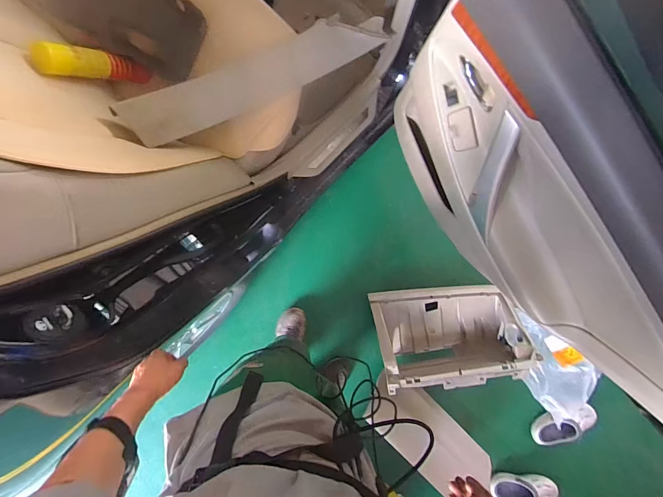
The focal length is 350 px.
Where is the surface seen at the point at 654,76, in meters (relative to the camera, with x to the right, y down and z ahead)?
(1.080, -0.573, 1.165)

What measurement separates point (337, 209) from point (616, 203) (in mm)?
993

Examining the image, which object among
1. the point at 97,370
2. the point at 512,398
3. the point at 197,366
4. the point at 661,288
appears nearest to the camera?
the point at 661,288

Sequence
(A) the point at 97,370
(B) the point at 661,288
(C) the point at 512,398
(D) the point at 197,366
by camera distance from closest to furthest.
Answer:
(B) the point at 661,288, (A) the point at 97,370, (D) the point at 197,366, (C) the point at 512,398

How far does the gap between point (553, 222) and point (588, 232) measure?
98 millimetres

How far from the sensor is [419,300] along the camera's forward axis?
54.87 inches

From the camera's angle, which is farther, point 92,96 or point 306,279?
point 306,279

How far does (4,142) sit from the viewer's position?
498 mm

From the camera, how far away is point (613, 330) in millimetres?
641

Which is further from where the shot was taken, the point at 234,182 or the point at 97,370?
the point at 234,182

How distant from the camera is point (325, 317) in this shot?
1.461 metres

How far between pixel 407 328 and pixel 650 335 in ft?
2.928

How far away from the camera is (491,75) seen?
620 millimetres

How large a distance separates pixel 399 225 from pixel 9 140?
1188 millimetres

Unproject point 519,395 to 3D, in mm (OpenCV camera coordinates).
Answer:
(794, 621, 1470)

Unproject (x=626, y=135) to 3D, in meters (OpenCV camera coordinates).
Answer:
(0.451, -0.173, 0.533)

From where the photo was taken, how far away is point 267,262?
140.8cm

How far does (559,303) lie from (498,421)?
101.8 cm

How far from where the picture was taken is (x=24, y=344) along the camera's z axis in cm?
49.5

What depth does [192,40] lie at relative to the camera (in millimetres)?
920

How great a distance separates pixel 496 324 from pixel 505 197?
0.832m

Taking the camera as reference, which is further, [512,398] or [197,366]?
[512,398]

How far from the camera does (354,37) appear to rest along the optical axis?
37.54 inches
